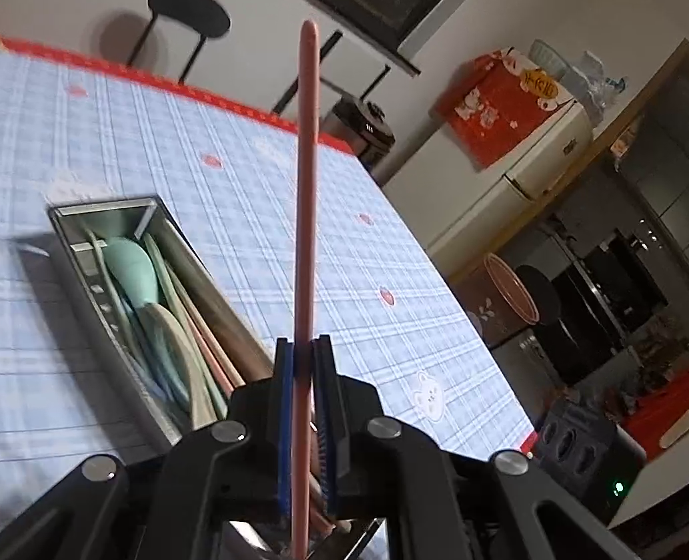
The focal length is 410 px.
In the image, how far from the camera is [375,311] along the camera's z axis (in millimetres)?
478

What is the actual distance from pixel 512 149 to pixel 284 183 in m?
1.51

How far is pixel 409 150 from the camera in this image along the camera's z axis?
220.9cm

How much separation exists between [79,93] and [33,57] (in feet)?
0.29

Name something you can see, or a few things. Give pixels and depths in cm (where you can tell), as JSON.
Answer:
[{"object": "pink chopstick", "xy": [307, 195]}, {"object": "metal utensil tray", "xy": [113, 302], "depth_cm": 24.6}]

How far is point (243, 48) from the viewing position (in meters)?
1.22

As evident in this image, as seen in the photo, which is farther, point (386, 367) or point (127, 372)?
point (386, 367)

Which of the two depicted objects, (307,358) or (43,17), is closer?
(307,358)

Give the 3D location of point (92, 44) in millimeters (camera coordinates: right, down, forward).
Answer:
(-737, -698, 904)

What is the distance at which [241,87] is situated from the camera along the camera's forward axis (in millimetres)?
1364

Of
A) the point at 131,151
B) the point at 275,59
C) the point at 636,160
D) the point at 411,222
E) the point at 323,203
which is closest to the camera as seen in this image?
the point at 131,151

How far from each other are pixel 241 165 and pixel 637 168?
403.1 cm

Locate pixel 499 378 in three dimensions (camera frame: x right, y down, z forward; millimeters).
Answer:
(245, 155, 602)

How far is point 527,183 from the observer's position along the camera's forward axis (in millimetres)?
1816

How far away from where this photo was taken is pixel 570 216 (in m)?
3.50

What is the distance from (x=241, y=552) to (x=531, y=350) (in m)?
3.78

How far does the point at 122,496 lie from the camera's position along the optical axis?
0.06 m

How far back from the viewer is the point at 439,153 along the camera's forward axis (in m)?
1.93
